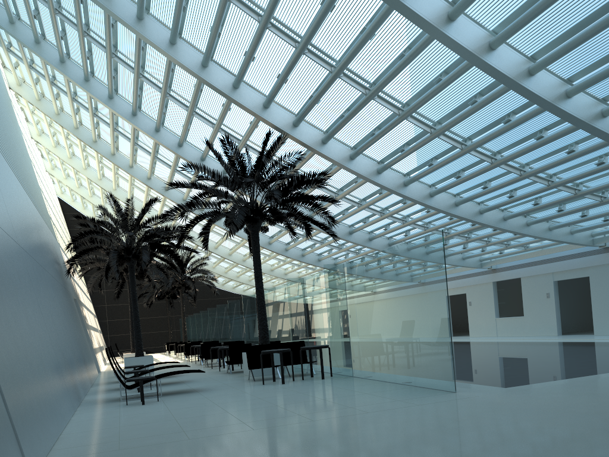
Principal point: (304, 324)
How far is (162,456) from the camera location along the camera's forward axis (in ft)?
18.4

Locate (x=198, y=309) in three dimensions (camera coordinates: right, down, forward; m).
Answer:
(-9.08, -1.31, 44.37)

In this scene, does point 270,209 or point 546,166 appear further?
point 270,209

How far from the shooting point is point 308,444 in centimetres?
559

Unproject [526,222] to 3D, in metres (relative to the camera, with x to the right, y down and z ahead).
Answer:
(7.46, -3.46, 17.47)

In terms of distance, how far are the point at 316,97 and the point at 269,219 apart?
11.2ft

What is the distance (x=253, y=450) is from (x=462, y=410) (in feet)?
9.67

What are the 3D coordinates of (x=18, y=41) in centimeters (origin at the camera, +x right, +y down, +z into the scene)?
(-1001, -991, 1816)

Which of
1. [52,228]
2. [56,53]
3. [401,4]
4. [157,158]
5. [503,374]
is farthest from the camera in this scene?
[157,158]

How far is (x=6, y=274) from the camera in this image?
24.1ft

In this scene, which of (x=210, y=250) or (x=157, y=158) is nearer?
(x=157, y=158)

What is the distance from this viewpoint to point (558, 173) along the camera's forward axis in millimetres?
14004

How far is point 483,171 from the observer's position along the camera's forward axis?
13.9 meters

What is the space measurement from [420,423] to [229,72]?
475 inches

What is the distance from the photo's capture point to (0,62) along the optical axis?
23.2 m

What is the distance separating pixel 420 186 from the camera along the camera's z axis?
16.1 meters

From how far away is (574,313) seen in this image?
75.5ft

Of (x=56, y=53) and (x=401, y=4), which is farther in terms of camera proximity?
(x=56, y=53)

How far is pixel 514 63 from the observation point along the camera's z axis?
31.9ft

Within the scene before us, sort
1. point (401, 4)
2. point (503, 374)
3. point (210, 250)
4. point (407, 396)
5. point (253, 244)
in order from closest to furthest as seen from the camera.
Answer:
point (407, 396), point (401, 4), point (503, 374), point (253, 244), point (210, 250)

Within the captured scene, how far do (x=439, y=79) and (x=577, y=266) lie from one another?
1224 centimetres

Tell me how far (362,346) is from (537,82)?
6.20 metres

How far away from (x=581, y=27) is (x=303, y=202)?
8018 mm
